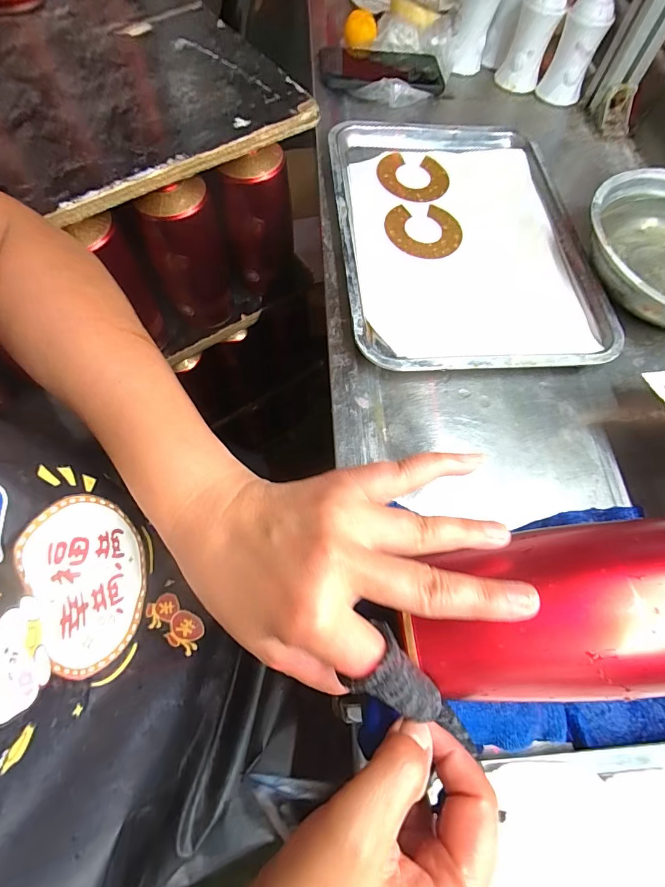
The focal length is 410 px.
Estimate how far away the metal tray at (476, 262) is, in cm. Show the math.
Edges: (352, 331), (624, 332)
Actual span ≈ 28.7 cm
Span in the image = sqrt((624 - 352)^2 + (332 - 331)^2) = 272 px
Distance = focal length * actual span / span in the image = 410 * 28.7 / 272 = 43.3 cm
